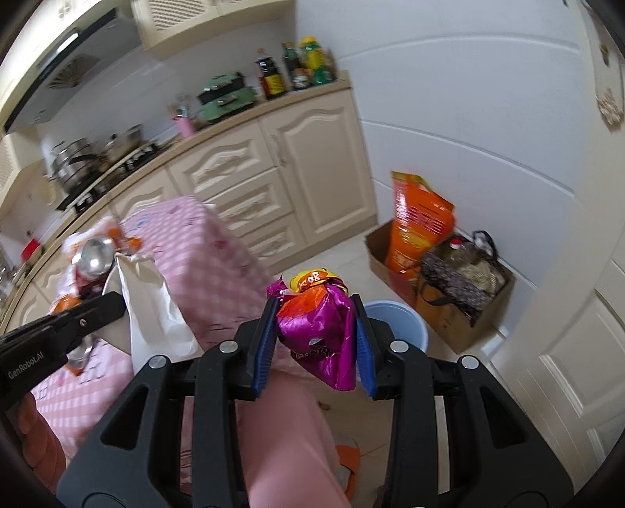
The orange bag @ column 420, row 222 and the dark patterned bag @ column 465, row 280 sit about 30.0 centimeters from each other.
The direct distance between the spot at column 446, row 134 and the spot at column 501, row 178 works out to 20.9 centimeters.
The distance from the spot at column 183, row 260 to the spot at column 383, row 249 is 91.6 centimeters.
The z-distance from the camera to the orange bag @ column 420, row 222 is 80.3 centimeters.
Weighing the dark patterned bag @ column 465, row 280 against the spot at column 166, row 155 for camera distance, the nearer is the dark patterned bag @ column 465, row 280.
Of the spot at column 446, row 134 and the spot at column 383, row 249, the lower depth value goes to the spot at column 446, row 134.
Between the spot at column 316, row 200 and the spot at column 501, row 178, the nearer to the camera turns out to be the spot at column 501, row 178.
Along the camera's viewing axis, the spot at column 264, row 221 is 106.5 centimeters out.
